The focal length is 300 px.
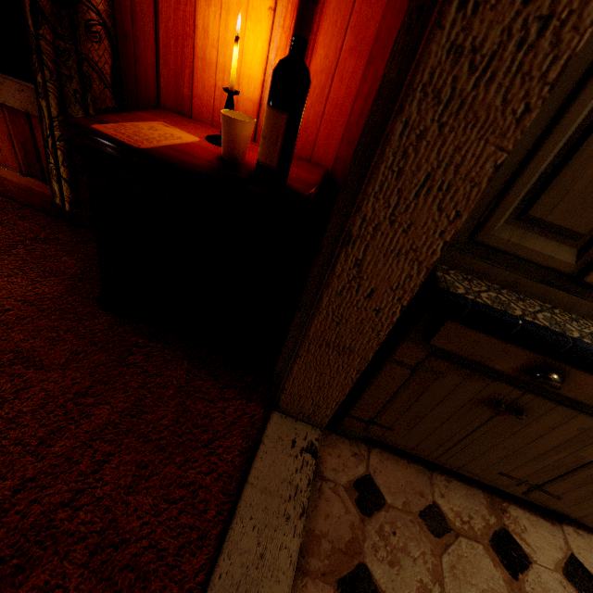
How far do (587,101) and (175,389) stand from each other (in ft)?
4.84

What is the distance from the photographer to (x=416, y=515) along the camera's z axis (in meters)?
1.10

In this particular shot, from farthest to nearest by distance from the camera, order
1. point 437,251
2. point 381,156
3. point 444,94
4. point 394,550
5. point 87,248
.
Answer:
point 87,248
point 394,550
point 437,251
point 381,156
point 444,94

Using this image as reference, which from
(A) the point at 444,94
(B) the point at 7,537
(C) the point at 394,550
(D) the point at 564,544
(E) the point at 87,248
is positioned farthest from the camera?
(E) the point at 87,248

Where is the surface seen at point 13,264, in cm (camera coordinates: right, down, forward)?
(-142, -16, 149)

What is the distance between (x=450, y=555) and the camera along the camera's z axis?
40.6 inches

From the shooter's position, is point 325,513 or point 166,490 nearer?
point 166,490

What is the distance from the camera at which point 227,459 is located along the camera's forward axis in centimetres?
108

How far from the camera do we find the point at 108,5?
3.44 feet

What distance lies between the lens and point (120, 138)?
2.97 feet

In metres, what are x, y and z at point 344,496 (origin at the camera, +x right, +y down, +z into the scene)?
(0.17, 0.73, 1.08)

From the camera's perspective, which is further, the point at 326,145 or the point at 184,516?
the point at 326,145

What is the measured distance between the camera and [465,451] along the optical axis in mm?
1102

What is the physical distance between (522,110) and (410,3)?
1.01 feet

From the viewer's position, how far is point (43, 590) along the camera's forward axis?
0.74m

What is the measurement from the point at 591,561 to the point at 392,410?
100 cm

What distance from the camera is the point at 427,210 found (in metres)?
0.64

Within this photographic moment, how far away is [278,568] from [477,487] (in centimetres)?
90

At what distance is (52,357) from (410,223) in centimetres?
140

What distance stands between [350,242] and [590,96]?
55cm

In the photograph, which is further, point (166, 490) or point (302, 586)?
point (166, 490)

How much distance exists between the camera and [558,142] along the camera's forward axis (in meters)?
0.65

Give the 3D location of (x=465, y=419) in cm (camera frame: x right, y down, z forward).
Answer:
(57, 42, 100)
